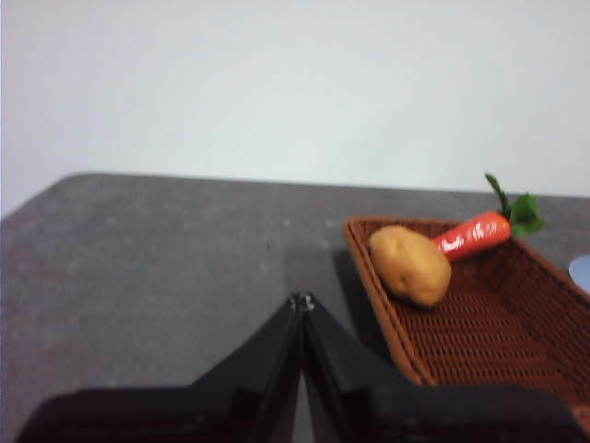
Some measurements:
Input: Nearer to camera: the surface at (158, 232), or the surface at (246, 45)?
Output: That's the surface at (158, 232).
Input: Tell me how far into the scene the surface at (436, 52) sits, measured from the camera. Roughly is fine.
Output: Its depth is about 703mm.
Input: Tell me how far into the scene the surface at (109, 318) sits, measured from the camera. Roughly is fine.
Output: The depth is 372mm.
